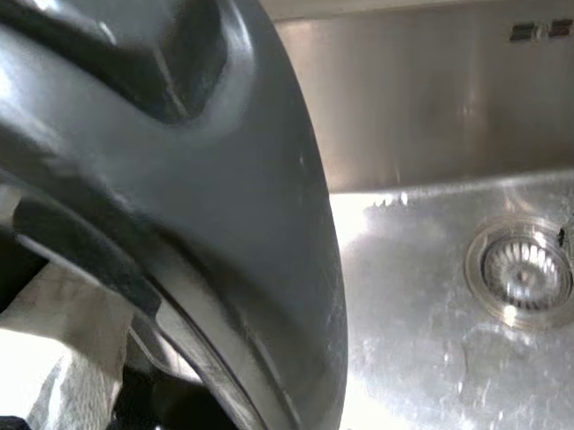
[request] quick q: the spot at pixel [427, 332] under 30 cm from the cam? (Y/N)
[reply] N
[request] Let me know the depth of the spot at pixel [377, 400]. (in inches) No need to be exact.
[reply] 18 in, roughly.
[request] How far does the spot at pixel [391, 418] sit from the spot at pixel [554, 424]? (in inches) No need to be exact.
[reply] Roughly 5 in in a straight line.
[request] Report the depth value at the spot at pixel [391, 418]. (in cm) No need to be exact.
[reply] 44 cm.
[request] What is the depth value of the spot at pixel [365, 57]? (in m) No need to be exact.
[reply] Roughly 0.43 m from the viewpoint.
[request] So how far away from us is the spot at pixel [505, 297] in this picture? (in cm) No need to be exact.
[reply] 50 cm, roughly.
